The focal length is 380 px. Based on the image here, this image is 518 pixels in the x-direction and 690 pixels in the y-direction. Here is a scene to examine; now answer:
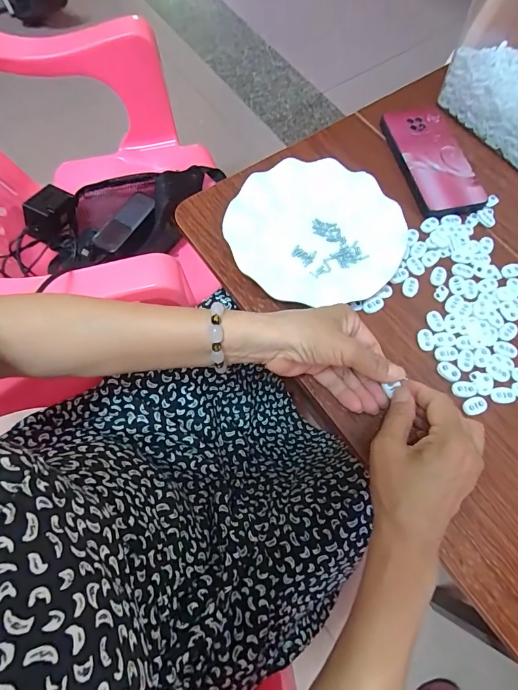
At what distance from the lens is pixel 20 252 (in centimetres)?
60.9

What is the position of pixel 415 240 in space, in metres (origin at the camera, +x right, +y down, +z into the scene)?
(0.176, -0.117, 0.429)

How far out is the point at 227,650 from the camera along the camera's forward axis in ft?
1.209

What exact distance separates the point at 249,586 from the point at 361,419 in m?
0.207

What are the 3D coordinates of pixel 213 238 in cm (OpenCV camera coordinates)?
(-5.1, -11.8, 42.0)

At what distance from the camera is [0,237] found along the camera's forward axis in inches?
24.15

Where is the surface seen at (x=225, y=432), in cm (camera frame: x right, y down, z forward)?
(-4.6, 12.0, 51.9)

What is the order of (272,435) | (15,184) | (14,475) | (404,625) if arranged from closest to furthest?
(14,475), (404,625), (272,435), (15,184)

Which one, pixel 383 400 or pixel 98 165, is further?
pixel 98 165

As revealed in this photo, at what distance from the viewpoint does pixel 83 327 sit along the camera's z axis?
0.960ft

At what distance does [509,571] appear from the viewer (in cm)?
31.7

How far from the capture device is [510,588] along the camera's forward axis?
31.1 centimetres

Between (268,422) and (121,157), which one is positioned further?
(121,157)

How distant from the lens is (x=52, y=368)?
0.308 metres

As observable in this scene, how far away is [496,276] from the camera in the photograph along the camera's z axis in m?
0.416

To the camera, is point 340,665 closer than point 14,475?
No

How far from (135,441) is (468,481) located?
33.9 cm

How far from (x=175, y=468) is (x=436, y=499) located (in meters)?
0.295

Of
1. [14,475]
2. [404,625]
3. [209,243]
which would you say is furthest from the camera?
[209,243]

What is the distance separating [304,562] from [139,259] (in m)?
0.389

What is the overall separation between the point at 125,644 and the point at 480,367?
36.4 centimetres

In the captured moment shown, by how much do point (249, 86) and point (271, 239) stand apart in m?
1.151

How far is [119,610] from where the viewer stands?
0.702 ft
